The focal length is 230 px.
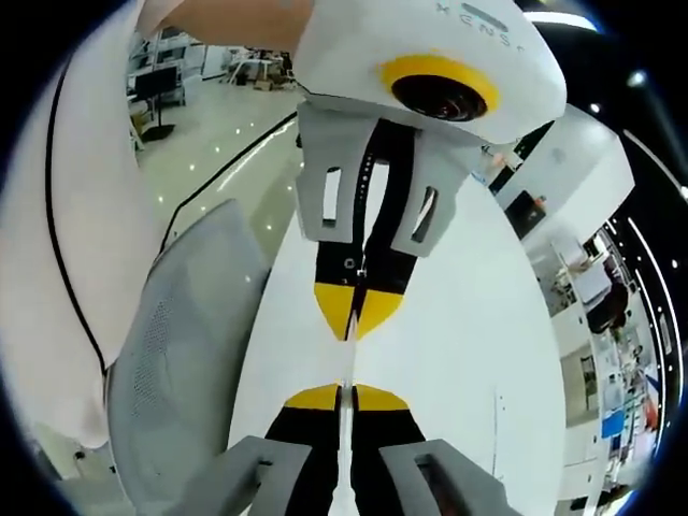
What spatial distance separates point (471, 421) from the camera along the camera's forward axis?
36.6cm

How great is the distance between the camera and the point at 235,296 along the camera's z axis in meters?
0.34

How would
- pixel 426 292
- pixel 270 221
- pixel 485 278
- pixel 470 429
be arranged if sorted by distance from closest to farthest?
pixel 470 429
pixel 426 292
pixel 485 278
pixel 270 221

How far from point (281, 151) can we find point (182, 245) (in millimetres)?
2850

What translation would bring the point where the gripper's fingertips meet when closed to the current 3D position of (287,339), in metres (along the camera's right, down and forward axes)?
(-0.105, 0.048, 0.227)

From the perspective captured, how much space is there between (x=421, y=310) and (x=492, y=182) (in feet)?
11.53

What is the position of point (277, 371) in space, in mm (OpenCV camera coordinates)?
(-104, 147, 321)

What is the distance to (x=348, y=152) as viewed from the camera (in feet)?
0.28

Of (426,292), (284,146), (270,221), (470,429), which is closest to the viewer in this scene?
(470,429)

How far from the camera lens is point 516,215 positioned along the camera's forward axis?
80.63 inches

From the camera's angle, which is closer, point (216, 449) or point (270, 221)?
point (216, 449)

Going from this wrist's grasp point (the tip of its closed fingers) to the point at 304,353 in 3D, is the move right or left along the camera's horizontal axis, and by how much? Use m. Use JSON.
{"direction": "left", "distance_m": 0.077}

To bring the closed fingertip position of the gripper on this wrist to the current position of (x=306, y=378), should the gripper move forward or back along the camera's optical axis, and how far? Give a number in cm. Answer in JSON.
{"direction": "forward", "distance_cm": 20.2}

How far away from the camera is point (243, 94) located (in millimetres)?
3320

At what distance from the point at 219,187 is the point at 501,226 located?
2.33 m

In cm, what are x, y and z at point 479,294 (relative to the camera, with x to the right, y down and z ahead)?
(41.0, 5.3, 60.3)

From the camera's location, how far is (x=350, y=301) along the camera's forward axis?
12.2 centimetres

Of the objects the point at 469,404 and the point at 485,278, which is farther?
the point at 485,278

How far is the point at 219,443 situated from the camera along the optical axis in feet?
0.76

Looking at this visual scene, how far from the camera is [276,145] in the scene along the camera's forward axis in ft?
8.46

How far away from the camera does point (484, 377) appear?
442 millimetres

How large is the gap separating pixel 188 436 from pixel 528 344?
927 mm

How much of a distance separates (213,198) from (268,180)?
0.63 metres

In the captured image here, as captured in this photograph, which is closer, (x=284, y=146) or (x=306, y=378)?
(x=306, y=378)

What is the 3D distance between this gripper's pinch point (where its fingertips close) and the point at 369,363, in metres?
0.27

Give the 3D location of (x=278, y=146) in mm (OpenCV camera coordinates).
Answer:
(-878, -1730, 2578)

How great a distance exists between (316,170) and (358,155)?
2.0cm
